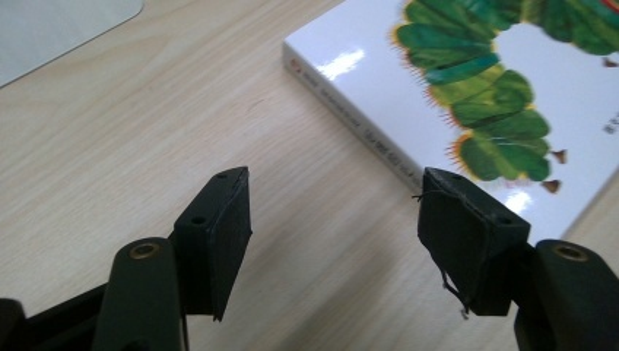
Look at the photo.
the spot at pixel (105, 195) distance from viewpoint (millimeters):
124
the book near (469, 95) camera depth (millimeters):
131
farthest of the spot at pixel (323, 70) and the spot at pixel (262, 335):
spot at pixel (323, 70)
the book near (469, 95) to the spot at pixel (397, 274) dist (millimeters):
79
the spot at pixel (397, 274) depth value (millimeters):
118
